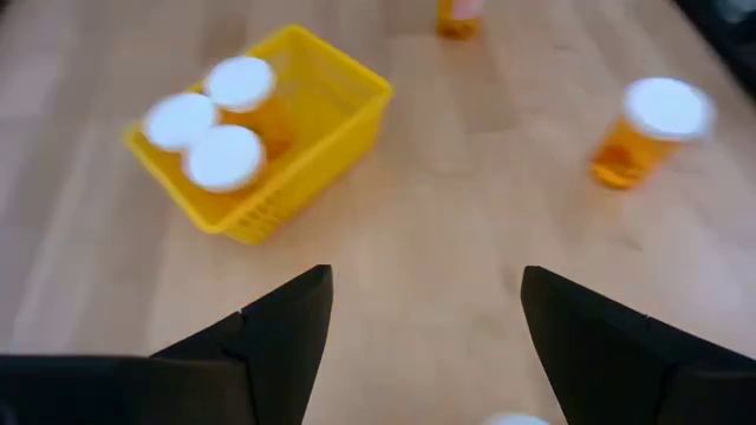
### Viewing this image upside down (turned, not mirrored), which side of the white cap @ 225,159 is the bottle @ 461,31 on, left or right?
Left

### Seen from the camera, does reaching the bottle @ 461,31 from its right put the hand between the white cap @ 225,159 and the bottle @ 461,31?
No

